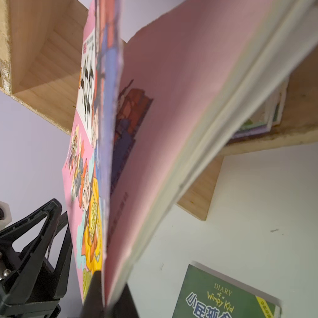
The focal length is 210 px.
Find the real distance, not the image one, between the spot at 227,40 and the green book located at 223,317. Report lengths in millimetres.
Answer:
Approx. 368 mm
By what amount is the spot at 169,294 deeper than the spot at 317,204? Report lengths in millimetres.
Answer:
Approx. 85 mm
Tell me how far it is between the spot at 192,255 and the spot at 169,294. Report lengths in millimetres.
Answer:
Approx. 86 mm
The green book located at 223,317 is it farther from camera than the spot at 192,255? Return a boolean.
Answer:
False
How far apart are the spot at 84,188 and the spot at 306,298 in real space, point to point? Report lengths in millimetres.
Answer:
Approx. 296 mm
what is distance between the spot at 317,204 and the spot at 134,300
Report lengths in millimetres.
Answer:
Approx. 385 mm
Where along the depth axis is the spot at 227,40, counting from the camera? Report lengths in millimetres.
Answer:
Approx. 69 mm
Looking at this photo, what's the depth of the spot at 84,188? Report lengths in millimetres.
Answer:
Approx. 150 mm
